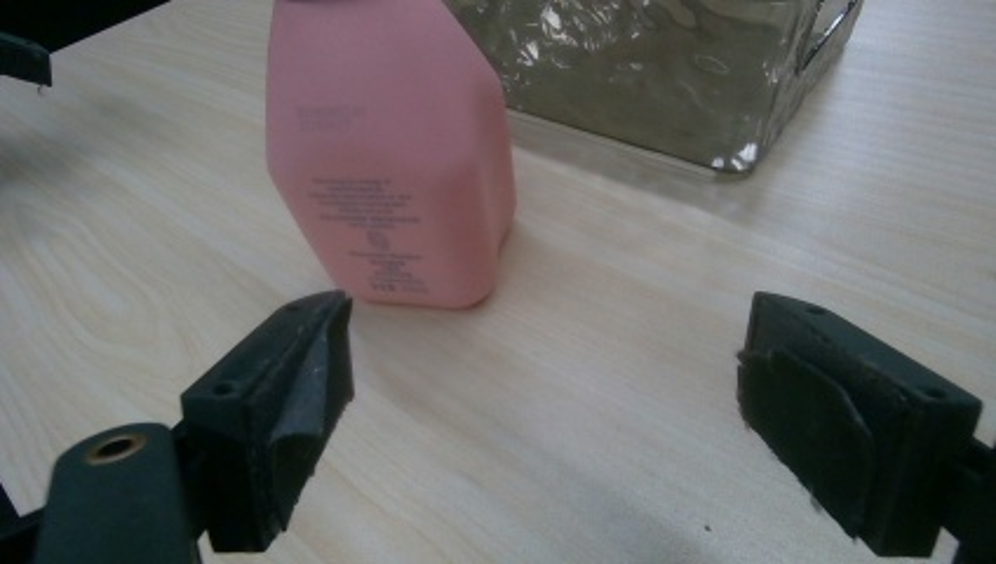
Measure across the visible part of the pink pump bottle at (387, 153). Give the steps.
Actual size ≈ 8.0 cm
Opposite edges: (268, 153), (508, 153)
Apparent size = 508 - 268 = 240 px
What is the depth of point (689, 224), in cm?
21.1
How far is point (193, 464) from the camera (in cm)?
6.3
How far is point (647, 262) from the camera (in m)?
0.200
